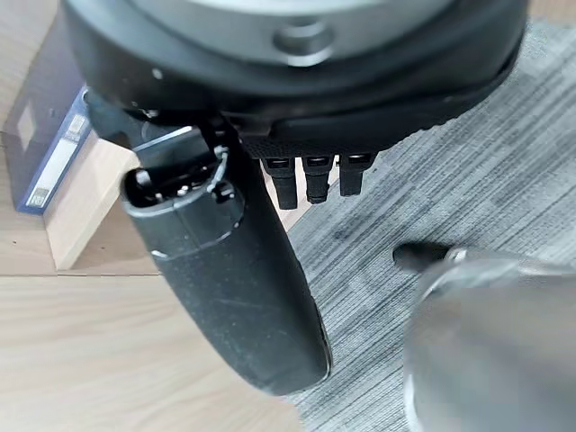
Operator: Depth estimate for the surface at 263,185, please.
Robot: From the lens, the surface at 263,185 is about 6.5 centimeters away.
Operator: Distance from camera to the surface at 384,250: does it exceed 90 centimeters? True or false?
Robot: false
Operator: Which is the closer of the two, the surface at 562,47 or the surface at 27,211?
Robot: Of the two, the surface at 562,47 and the surface at 27,211, the one nearest the camera is the surface at 27,211.
